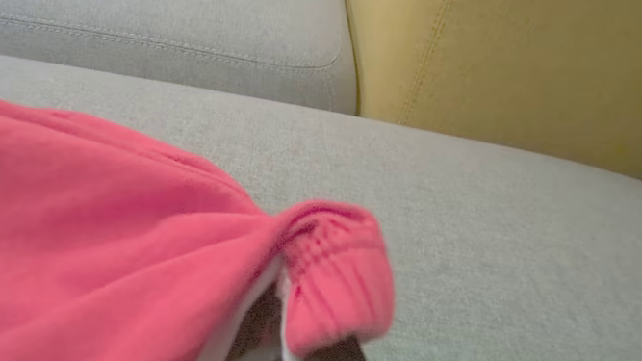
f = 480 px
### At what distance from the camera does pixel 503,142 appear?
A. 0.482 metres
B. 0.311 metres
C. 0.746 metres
A. 0.482 metres

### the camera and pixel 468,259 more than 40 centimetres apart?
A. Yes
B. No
B. No

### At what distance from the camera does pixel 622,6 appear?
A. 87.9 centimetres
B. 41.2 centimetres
B. 41.2 centimetres

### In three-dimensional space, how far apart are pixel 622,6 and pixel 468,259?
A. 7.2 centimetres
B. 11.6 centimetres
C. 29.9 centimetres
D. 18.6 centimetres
C. 29.9 centimetres

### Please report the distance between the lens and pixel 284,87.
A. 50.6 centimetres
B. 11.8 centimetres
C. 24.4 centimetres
A. 50.6 centimetres

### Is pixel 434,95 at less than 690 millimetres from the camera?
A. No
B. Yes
B. Yes

